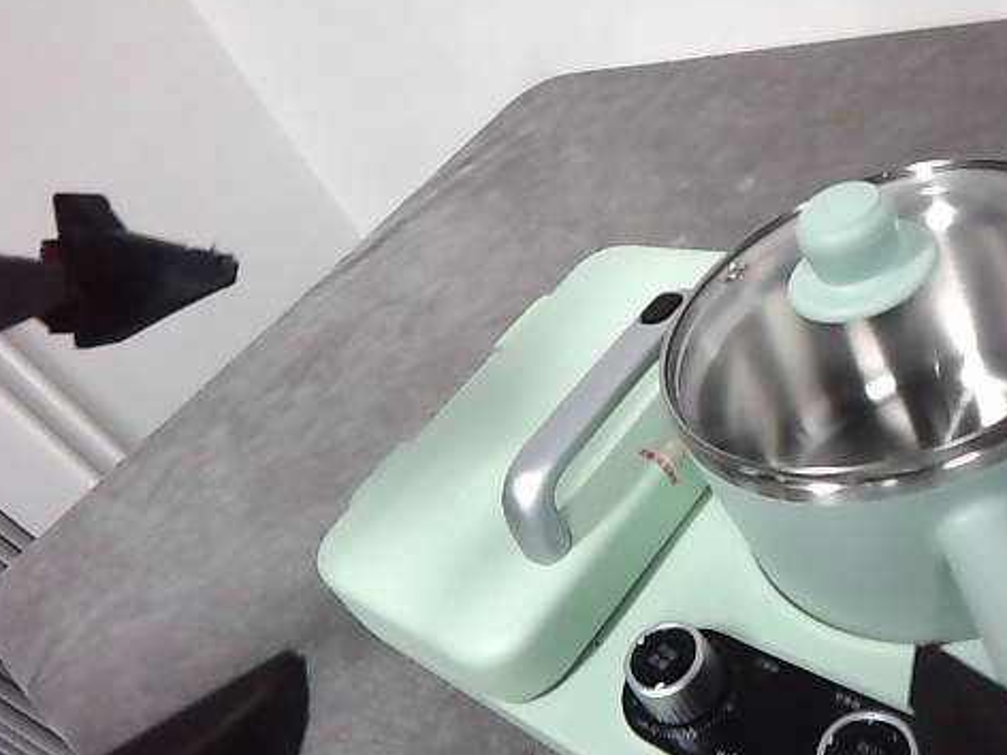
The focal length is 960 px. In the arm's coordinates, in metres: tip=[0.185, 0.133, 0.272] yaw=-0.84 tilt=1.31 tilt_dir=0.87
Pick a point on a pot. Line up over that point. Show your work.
Pot: at (905, 372)
Spot straight below the gripper: below the image
Error right in the image ≈ 0.052 m
Error up in the image ≈ 0.186 m
Image right, in the arm's axes = (cos(yaw), sin(yaw)) = (cos(-0.84), sin(-0.84)) = (0.667, -0.745)
Image up, in the arm's axes = (-sin(yaw), cos(yaw)) = (0.745, 0.667)
Move = error right × image right + error up × image up = 0.052 × (0.667, -0.745) + 0.186 × (0.745, 0.667) = (0.173, 0.085) m
Goal = tip + move = (0.185, 0.133) + (0.173, 0.085) = (0.358, 0.218) m
Distance to move = √(0.173² + 0.085²) = 0.193 m
Already lined up (within 0.02 m)? 0.193 ≥ 0.02, so no
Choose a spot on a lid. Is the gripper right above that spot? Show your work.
Lid: at (905, 329)
Spot straight below the gripper: below the image
Error right in the image ≈ 0.056 m
Error up in the image ≈ 0.190 m
Image right, in the arm's axes = (cos(yaw), sin(yaw)) = (cos(-0.84), sin(-0.84)) = (0.667, -0.745)
Image up, in the arm's axes = (-sin(yaw), cos(yaw)) = (0.745, 0.667)
Move = error right × image right + error up × image up = 0.056 × (0.667, -0.745) + 0.190 × (0.745, 0.667) = (0.179, 0.085) m
Goal = tip + move = (0.185, 0.133) + (0.179, 0.085) = (0.364, 0.218) m
Distance to move = √(0.179² + 0.085²) = 0.198 m
Lined up (within 0.02 m)? 0.198 ≥ 0.02, so no
